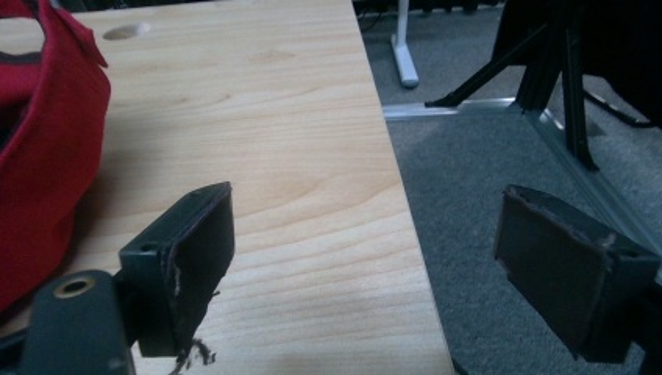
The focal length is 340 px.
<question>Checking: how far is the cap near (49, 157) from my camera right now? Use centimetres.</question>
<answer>13.2 cm.</answer>
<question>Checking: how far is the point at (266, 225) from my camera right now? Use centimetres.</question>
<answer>16.0 cm.</answer>
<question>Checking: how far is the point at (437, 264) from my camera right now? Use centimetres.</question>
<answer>81.9 cm.</answer>
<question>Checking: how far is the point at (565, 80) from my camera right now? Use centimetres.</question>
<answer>103.9 cm.</answer>
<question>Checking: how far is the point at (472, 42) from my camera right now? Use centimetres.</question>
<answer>168.2 cm.</answer>
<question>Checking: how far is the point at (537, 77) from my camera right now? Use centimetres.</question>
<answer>114.5 cm.</answer>
